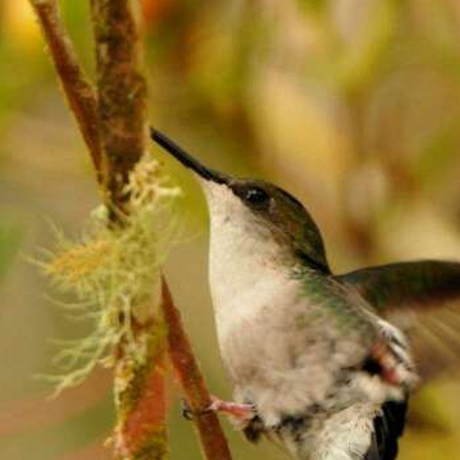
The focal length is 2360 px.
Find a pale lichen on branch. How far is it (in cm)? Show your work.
Location: (115, 275)
Edge pixels: (71, 385), (155, 160)
Size in the image = √((155 − 71)² + (385 − 160)²) = 240 px
True size ≈ 4.1 cm
Distance = focal length × true size ÷ size in the image = 2360 × 4.1 ÷ 240 = 40.3 cm
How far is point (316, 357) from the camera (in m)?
0.561
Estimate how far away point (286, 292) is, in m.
0.569
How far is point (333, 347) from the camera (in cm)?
56.3
